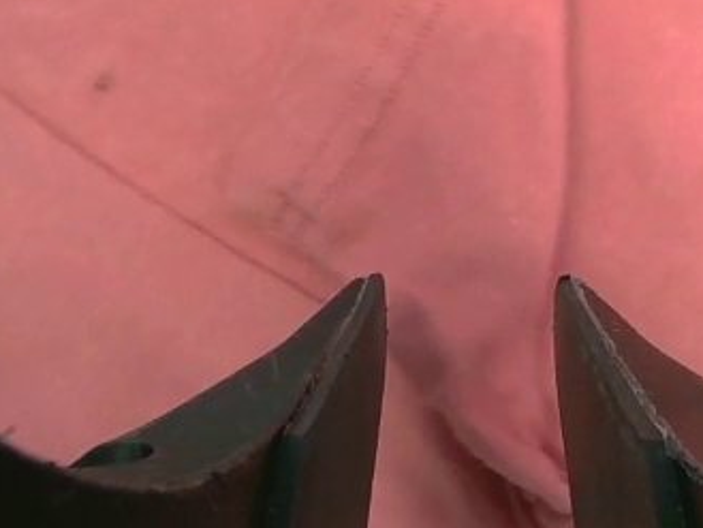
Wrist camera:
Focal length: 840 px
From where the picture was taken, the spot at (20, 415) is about 21cm away.
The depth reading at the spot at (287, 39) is 19cm.
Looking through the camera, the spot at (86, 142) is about 20cm away.
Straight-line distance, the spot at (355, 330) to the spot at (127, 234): 10cm.
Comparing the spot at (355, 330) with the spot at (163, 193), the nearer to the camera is the spot at (355, 330).
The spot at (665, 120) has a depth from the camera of 17cm.
